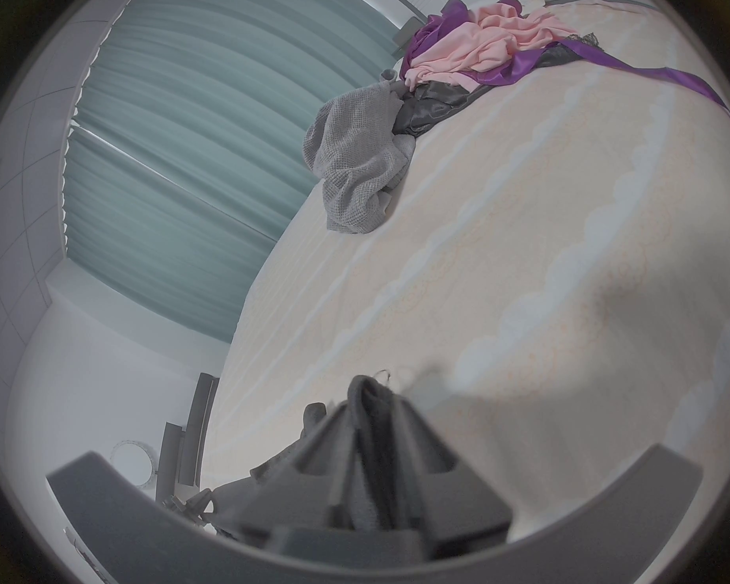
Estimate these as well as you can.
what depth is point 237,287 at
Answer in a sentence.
From the lens, point 237,287 is about 72.6 inches away.
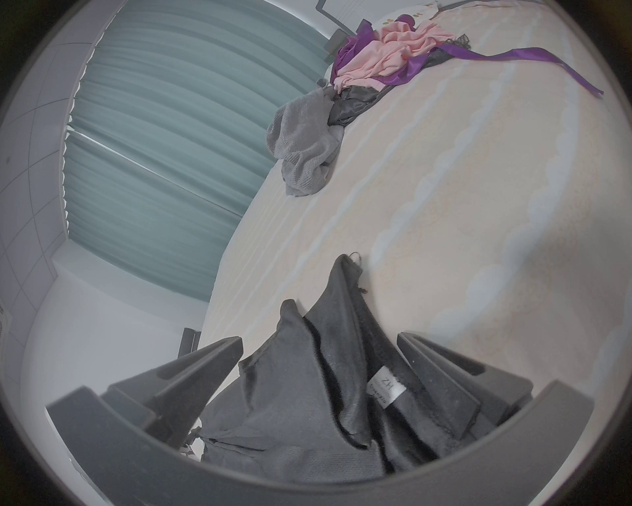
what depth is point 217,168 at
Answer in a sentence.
From the lens, point 217,168 is about 51.5 inches away.
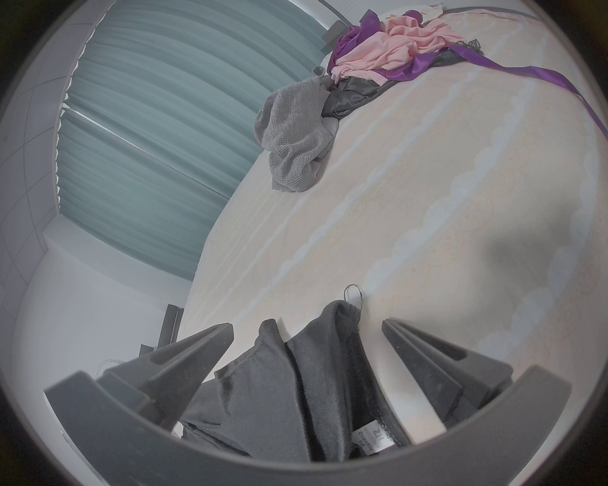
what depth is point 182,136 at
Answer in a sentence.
From the lens, point 182,136 is about 42.5 inches away.
